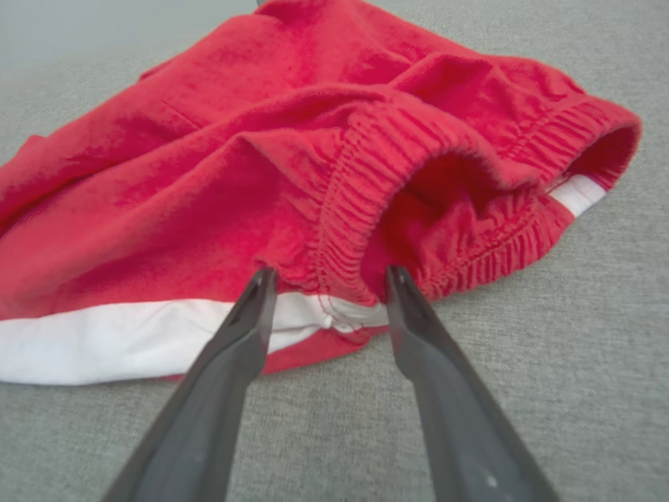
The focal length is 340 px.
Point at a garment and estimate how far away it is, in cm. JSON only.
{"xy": [331, 148], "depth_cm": 9.4}
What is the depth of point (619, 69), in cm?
17.7
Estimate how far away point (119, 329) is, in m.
0.136
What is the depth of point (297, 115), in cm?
10.5
